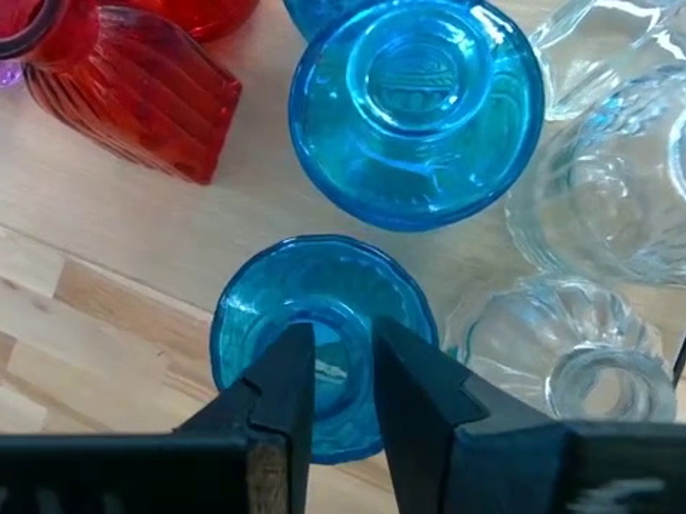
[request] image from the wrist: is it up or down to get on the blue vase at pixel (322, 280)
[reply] Up.
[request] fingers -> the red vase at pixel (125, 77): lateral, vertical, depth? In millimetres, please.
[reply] 67 millimetres left, 58 millimetres up, 64 millimetres forward.
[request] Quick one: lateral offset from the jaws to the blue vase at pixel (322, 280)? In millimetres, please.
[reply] 5 millimetres left.
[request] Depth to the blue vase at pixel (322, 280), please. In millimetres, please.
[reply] 103 millimetres.
